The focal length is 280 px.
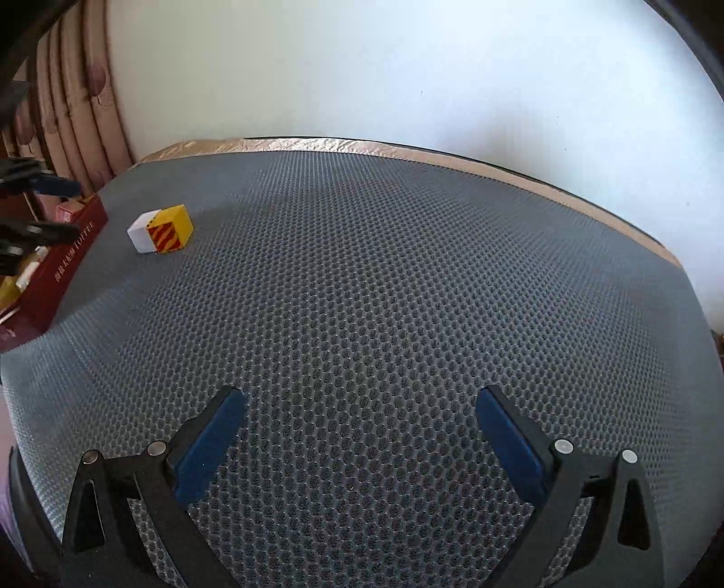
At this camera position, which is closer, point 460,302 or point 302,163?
point 460,302

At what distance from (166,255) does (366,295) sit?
0.641 feet

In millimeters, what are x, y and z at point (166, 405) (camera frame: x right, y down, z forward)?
(-116, 59, 130)

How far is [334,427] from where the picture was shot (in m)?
0.130

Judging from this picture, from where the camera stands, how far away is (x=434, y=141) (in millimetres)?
375

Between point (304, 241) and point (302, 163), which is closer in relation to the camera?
point (304, 241)

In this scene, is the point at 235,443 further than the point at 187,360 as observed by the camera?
No

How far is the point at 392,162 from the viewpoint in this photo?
0.323m

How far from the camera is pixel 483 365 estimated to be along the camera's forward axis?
14.8 centimetres

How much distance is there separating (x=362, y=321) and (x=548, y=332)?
0.426 ft

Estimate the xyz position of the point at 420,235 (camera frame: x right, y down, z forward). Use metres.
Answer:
(0.050, -0.058, 0.222)

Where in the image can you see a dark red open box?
(68,267)

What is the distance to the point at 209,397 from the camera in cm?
13.5

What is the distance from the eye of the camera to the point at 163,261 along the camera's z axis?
0.210 m

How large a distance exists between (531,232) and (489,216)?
0.153ft

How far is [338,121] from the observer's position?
40.1 centimetres

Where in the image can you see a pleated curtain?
(86, 91)

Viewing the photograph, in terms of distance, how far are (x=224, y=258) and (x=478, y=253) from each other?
0.681ft

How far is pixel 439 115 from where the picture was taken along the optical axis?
33.8cm
